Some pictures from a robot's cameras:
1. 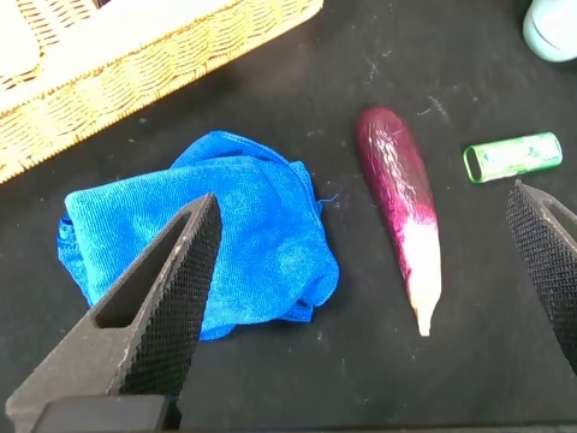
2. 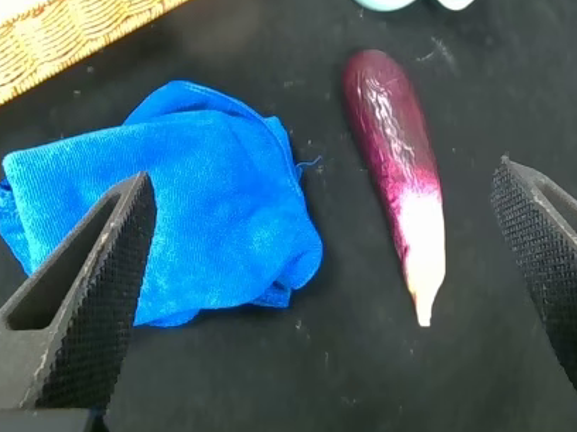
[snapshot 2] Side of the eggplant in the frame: right.
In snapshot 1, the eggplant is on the right.
